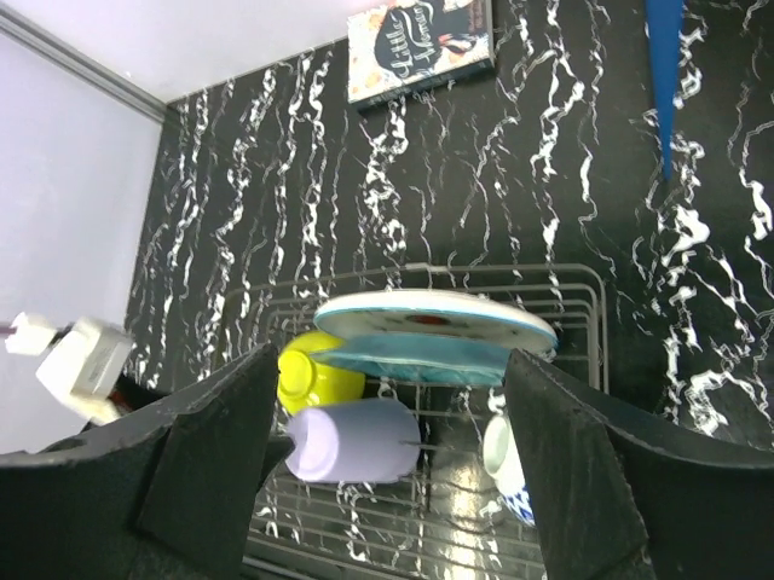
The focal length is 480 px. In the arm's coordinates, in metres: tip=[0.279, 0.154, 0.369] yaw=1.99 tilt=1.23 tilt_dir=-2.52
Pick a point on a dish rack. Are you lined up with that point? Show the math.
Dish rack: at (439, 522)
Where the gripper would land if lowered vertically: (578, 411)
Offset right in the picture: about -0.147 m
Offset up in the picture: about -0.105 m
Picture right, in the arm's axes = (cos(yaw), sin(yaw)) = (cos(1.99), sin(1.99)) = (-0.407, 0.913)
Picture up, in the arm's axes = (-sin(yaw), cos(yaw)) = (-0.913, -0.407)
Move = offset right * picture right + offset up * picture up = -0.147 * (-0.407, 0.913) + (-0.105) * (-0.913, -0.407) = (0.156, -0.091) m
New position = tip + move = (0.279, 0.154) + (0.156, -0.091) = (0.435, 0.063) m
Distance to move = sqrt(0.156^2 + (-0.091)^2) = 0.181 m
Lined up (within 0.02 m)? 0.181 >= 0.02, so no
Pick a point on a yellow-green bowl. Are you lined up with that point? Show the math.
Yellow-green bowl: at (310, 383)
Where the gripper would land if lowered vertically: (578, 411)
Offset right in the picture: about -0.250 m
Offset up in the picture: about 0.035 m
Picture right, in the arm's axes = (cos(yaw), sin(yaw)) = (cos(1.99), sin(1.99)) = (-0.407, 0.913)
Picture up, in the arm's axes = (-sin(yaw), cos(yaw)) = (-0.913, -0.407)
Move = offset right * picture right + offset up * picture up = -0.250 * (-0.407, 0.913) + 0.035 * (-0.913, -0.407) = (0.070, -0.242) m
New position = tip + move = (0.279, 0.154) + (0.070, -0.242) = (0.349, -0.088) m
Distance to move = sqrt(0.070^2 + (-0.242)^2) = 0.252 m
Lined up (within 0.02 m)? 0.252 >= 0.02, so no
